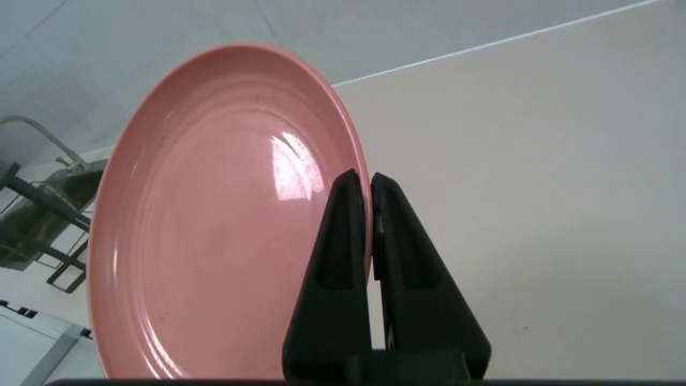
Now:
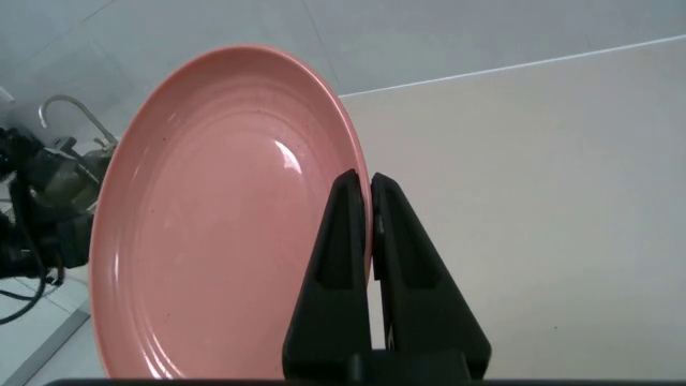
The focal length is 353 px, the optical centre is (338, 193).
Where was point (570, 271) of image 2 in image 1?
[540, 266]
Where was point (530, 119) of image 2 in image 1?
[494, 104]
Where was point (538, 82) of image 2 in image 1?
[501, 63]
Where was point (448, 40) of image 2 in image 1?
[408, 27]
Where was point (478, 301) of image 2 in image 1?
hidden
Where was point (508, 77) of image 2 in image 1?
[471, 61]
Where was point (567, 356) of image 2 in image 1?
[539, 361]
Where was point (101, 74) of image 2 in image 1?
[58, 90]
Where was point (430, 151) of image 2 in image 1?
[395, 146]
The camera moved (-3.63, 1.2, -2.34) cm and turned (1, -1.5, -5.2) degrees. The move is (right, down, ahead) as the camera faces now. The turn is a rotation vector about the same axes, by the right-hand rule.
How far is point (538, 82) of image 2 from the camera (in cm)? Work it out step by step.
Match in image 1: (501, 63)
Lens distortion: small
Without the rotation = (501, 63) rotated by (-1, 1.5, 5.2) degrees = (522, 84)
Parallax in x = 522 − 538 = -16 px
Pixels from centre = 522 − 338 = 184 px
Depth = (focal length × move right − pixels from centre × move ahead) ÷ parallax = (353 × (-3.63) − 184 × (-2.34)) ÷ (-16) = (-1281.39 − (-430.56)) ÷ (-16) = -850.83 ÷ (-16) = 53.2 cm
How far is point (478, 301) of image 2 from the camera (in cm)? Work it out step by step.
Match in image 1: hidden, so can't triangulate
Depth by eye ≈ 32.2 cm
